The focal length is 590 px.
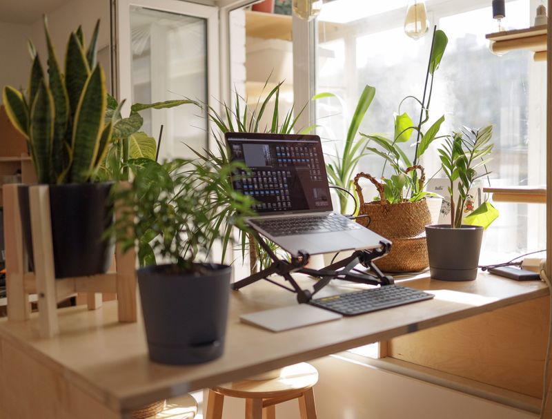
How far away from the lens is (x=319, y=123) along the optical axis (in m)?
3.12

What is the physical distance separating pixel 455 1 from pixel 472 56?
0.81 feet

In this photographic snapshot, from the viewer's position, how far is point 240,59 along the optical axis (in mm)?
3670

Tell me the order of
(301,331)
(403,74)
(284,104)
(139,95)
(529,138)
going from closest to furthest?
(301,331)
(529,138)
(403,74)
(139,95)
(284,104)

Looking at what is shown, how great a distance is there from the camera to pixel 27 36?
161 inches

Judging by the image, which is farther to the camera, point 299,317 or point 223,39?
point 223,39

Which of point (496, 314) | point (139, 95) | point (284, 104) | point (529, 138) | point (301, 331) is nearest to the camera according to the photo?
point (301, 331)

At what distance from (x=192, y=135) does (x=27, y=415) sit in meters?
2.52

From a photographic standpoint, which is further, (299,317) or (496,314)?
(496,314)

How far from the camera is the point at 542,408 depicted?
5.24ft

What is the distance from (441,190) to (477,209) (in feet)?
1.22

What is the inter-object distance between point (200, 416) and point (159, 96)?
182cm

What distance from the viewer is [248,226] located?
4.98 feet

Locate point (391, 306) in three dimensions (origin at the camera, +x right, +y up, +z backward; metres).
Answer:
(0.26, -0.22, -1.34)

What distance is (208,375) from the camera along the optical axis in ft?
3.01

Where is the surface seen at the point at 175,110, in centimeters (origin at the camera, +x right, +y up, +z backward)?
(-60, 60, -355)

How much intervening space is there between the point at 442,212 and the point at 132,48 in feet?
6.81

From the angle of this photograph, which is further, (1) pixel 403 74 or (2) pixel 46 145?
(1) pixel 403 74

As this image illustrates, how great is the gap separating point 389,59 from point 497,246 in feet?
3.32

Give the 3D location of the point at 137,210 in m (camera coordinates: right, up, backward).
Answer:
(-0.23, 0.00, -0.99)

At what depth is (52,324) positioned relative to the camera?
1146 millimetres

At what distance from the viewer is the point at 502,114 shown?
7.54ft

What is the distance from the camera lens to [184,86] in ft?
11.7
